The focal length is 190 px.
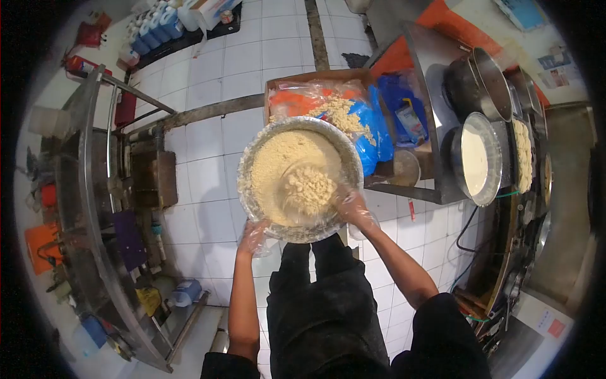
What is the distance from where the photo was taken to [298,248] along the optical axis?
1.083 metres

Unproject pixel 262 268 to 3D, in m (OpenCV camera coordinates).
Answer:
(-0.353, 0.591, 1.350)

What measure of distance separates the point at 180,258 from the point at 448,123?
1.830 m

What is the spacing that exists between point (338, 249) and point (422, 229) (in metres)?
1.016

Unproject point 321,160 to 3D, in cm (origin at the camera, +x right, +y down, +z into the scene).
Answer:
(3.6, -9.0, 57.4)

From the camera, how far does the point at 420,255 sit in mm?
1474

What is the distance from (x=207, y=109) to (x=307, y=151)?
1146mm

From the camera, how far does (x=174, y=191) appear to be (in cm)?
117.8

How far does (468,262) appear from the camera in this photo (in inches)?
65.26

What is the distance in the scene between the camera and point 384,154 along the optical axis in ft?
2.241

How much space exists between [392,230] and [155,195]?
5.794ft

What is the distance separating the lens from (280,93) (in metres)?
0.646

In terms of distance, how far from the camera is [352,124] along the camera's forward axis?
0.610 metres

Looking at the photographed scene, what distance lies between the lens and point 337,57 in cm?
125.3

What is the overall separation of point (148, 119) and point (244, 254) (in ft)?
4.977

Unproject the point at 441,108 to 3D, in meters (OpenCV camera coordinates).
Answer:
(0.416, -0.258, 0.460)

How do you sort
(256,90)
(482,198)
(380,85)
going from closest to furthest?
1. (482,198)
2. (380,85)
3. (256,90)

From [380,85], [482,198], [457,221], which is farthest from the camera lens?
[457,221]

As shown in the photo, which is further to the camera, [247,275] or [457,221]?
[457,221]

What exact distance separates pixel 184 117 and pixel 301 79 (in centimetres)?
112.6

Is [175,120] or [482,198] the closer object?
[482,198]

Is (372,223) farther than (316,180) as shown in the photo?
No

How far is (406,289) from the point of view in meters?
0.352
